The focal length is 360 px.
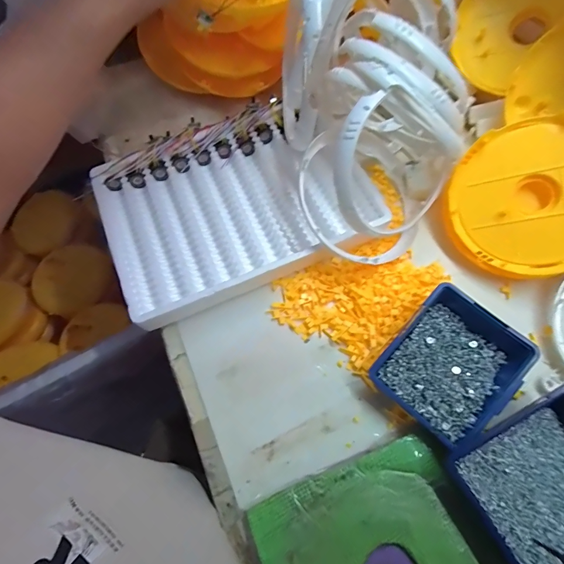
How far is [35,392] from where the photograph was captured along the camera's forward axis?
58.0cm

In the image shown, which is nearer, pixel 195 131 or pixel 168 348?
pixel 168 348

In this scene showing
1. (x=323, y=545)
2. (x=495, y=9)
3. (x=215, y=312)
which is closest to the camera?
(x=323, y=545)

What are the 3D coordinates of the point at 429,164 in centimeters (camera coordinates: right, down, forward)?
(20.5, -16.3, 50.0)

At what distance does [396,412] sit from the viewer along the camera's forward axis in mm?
416

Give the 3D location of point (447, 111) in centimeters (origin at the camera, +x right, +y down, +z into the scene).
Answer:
(17.9, -18.4, 39.0)

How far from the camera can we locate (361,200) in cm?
49.3

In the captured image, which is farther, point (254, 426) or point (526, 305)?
point (526, 305)

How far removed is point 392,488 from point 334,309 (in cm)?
20.5

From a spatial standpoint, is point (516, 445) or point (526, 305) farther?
point (526, 305)

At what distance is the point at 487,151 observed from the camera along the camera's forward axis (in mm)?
449

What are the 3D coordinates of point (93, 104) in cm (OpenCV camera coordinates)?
(-29.4, -27.7, 56.4)

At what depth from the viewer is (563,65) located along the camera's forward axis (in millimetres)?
442

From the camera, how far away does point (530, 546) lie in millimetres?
330

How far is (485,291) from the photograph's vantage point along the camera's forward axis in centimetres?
47.1

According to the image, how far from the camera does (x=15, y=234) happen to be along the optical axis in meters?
0.93

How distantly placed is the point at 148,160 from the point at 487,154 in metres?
0.45

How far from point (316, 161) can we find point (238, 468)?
0.40m

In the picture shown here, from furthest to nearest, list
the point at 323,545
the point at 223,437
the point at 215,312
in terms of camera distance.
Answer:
1. the point at 215,312
2. the point at 223,437
3. the point at 323,545

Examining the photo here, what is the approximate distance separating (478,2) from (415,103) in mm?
283

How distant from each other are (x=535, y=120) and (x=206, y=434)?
53.6 centimetres

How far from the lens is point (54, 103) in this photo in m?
0.31

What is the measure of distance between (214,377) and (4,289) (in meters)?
0.71
